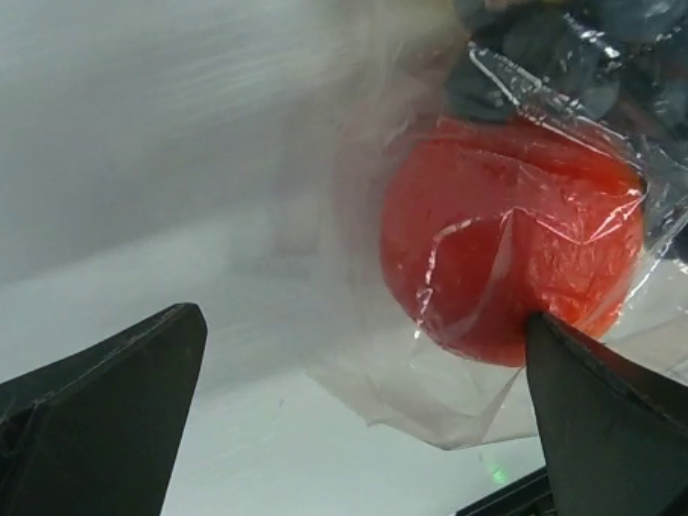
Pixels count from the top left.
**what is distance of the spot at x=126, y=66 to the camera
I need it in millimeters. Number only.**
154

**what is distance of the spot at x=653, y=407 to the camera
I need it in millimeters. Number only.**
84

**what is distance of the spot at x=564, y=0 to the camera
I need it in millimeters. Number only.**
139

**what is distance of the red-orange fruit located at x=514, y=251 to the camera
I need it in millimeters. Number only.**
136

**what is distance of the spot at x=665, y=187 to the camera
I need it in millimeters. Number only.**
157

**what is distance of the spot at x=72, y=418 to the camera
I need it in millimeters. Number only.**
92

